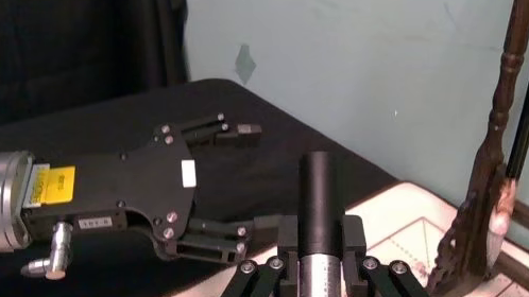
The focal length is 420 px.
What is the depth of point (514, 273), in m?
0.29
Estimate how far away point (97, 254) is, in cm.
37.2
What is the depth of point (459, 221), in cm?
29.3
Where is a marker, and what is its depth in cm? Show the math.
Location: (317, 196)
Endpoints: (299, 232), (340, 232)
Size in the image = 340 − 299 = 41 px
Physical size ≈ 1.5 cm
Distance from the camera = focal length × physical size ÷ size in the image = 420 × 1.5 ÷ 41 = 15.4 cm
